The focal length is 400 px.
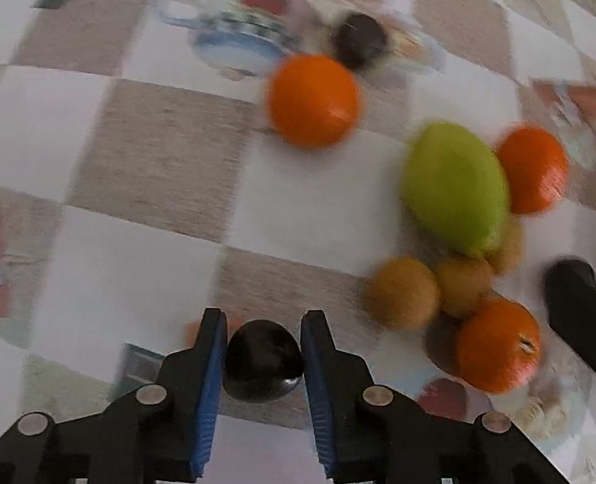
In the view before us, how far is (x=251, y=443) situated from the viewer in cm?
13.0

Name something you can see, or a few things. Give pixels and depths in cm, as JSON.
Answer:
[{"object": "dark plum", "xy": [264, 360], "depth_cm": 11.1}]

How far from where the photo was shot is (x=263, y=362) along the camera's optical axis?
0.111 meters

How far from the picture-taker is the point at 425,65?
0.572ft

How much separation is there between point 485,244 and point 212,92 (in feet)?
0.404

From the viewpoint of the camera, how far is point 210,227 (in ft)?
0.472

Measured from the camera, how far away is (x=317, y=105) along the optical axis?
0.131 m

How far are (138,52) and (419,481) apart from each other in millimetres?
184

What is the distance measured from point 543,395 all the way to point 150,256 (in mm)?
186

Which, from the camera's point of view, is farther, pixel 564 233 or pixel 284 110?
pixel 564 233

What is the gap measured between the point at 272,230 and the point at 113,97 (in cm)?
8.9

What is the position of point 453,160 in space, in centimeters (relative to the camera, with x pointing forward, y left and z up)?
(12.8, -5.5, 2.8)

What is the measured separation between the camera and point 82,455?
62mm

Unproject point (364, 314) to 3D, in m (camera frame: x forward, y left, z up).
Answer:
(0.147, -0.025, -0.028)

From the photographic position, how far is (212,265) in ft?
0.463

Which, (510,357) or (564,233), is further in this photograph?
(564,233)

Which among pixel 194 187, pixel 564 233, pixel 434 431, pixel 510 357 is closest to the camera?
pixel 434 431

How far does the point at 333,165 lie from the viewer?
0.156 m
